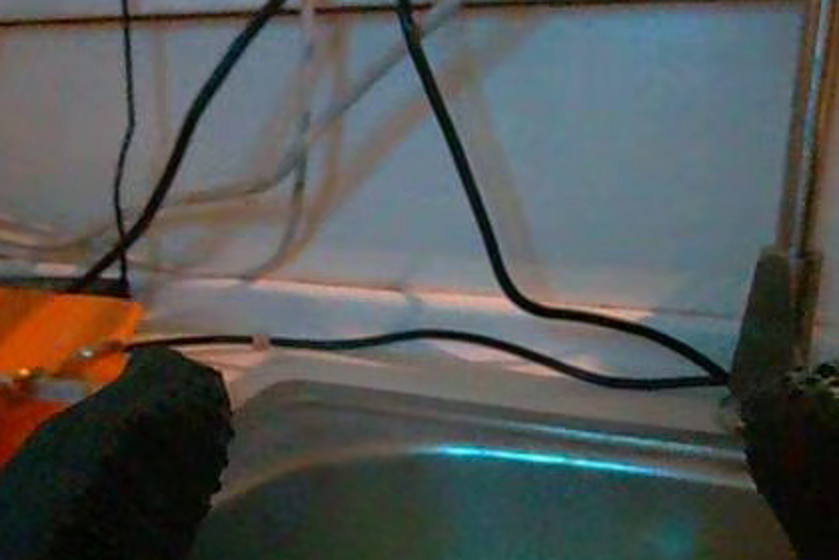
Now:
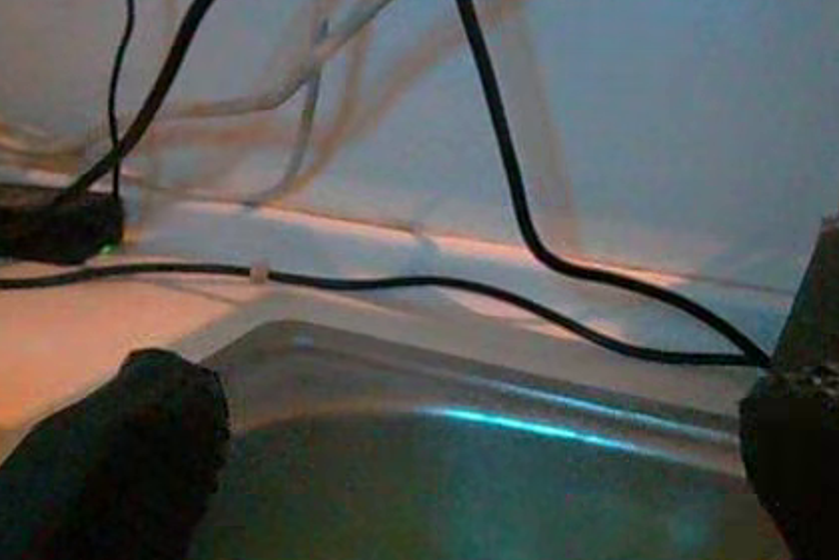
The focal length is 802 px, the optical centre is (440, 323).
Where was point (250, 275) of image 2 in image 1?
[253, 342]
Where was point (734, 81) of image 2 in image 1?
[672, 134]
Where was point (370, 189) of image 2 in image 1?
[358, 255]
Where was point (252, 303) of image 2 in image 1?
[257, 367]
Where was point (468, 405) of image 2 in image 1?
[464, 442]
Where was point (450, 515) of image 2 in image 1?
[456, 545]
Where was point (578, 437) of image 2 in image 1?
[568, 461]
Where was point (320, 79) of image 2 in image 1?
[307, 161]
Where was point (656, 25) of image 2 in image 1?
[599, 91]
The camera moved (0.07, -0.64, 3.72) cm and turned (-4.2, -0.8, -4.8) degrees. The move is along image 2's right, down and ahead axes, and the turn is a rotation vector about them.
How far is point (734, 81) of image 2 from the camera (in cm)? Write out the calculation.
Same point in image 1: (672, 134)
Lens distortion: small
With the camera's turn undone = (672, 134) rotated by (4.2, 0.8, 4.8) degrees = (707, 91)
Shift in x = 707 - 734 = -27 px
Pixels from centre = 707 - 440 = 267 px
Depth = (focal length * move right - pixels from centre * move ahead) / shift = (802 * 0.07 - 267 * 3.72) / (-27) = (56.14 - 993.24) / (-27) = -937.1 / (-27) = 34.7 cm
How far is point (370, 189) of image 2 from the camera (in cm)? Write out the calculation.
Same point in image 1: (358, 255)
Lens distortion: small
With the camera's turn undone = (358, 255) rotated by (4.2, 0.8, 4.8) degrees = (377, 189)
Shift in x = 377 - 370 = 7 px, too small to triangulate
Depth by eye ≈ 44.2 cm
